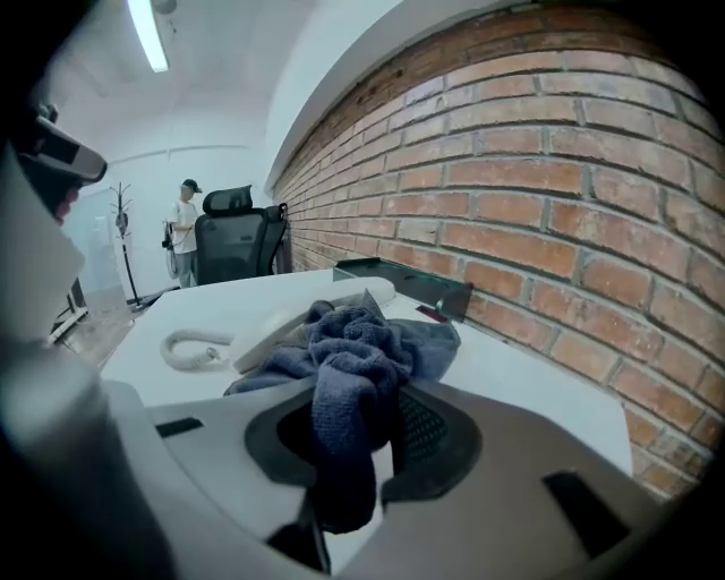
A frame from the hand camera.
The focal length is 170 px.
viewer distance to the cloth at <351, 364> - 8.2 centimetres
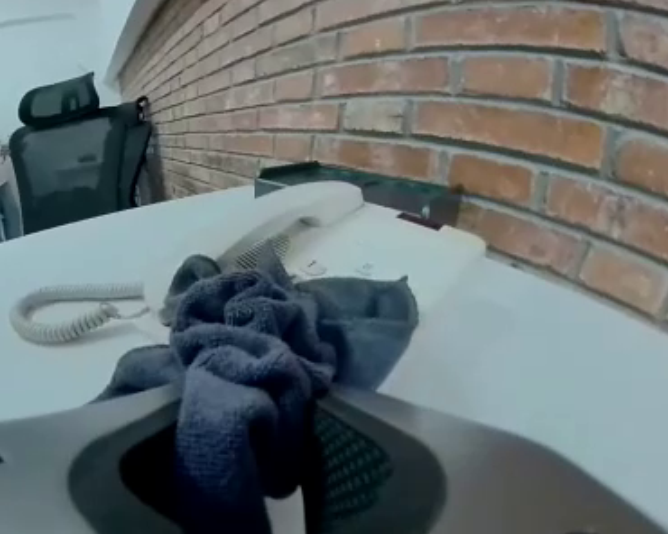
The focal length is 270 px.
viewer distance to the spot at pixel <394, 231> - 21.5 centimetres
